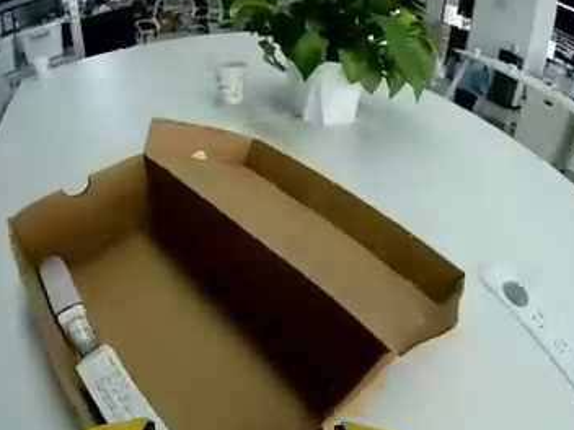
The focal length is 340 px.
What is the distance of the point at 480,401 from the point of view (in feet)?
0.78

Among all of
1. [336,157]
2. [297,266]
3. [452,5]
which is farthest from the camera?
[452,5]

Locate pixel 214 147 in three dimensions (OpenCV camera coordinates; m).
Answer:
(-0.084, -0.082, 0.399)

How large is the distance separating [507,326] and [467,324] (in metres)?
0.06

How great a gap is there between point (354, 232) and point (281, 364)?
0.533 feet

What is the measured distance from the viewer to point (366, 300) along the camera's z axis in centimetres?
22.2

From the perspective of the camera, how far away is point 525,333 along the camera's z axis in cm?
30.1

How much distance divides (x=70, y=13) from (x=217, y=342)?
206.9 centimetres

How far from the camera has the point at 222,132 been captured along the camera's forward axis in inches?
15.62

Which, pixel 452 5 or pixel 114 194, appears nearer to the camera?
pixel 114 194

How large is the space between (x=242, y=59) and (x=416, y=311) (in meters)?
1.03

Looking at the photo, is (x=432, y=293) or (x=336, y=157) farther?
(x=336, y=157)

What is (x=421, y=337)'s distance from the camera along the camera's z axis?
18.4cm

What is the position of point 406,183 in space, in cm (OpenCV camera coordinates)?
(18.2, -5.1, 50.1)

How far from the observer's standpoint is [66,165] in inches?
18.66

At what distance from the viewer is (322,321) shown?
216mm

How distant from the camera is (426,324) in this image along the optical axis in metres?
0.22

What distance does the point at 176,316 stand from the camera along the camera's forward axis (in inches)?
10.91

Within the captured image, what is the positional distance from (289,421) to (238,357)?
6.6cm

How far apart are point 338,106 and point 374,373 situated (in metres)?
0.54

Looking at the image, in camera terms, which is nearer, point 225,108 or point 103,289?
point 103,289

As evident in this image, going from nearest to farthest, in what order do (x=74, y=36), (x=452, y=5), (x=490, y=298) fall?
(x=490, y=298) < (x=74, y=36) < (x=452, y=5)

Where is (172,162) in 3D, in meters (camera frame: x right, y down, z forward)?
(-0.112, -0.055, 0.327)
